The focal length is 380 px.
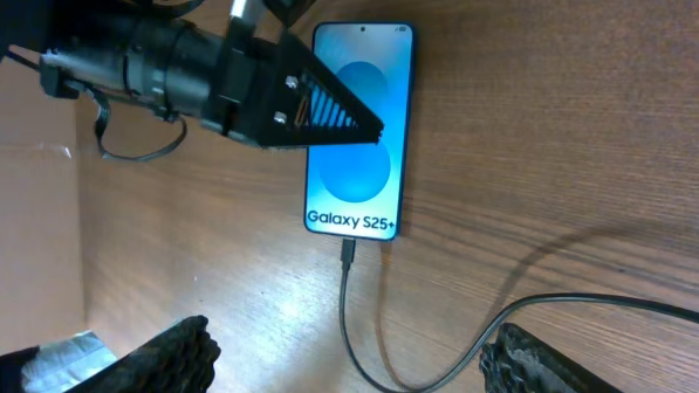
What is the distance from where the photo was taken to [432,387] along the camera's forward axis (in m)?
0.284

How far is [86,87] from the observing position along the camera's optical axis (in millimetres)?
230

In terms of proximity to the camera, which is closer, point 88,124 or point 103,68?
point 103,68

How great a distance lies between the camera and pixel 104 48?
0.214 meters

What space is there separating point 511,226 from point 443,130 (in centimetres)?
8.0

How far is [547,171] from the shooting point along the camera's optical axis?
22.5 centimetres

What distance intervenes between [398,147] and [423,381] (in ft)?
0.592

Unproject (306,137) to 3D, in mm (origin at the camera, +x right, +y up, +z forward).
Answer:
(-27, 37, 242)

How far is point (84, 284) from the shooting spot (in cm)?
81.4

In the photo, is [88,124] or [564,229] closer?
[564,229]

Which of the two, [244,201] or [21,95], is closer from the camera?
[244,201]

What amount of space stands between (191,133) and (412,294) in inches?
13.83

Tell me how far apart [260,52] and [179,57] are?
0.047 m

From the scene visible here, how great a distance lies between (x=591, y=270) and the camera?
213 mm

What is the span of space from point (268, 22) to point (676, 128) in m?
0.336

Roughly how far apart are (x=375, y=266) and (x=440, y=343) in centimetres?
7.7

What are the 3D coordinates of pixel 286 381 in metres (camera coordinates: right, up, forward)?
(-0.066, -0.196, 0.398)

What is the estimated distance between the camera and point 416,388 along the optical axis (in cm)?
29.5

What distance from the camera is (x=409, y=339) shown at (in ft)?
0.972

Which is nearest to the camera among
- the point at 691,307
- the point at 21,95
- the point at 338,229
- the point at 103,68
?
the point at 691,307

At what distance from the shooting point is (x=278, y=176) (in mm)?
382

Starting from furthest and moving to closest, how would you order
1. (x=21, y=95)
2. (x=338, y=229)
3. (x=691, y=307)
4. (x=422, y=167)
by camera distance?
(x=21, y=95), (x=338, y=229), (x=422, y=167), (x=691, y=307)

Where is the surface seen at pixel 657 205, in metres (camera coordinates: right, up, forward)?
(0.159, -0.005, 0.193)
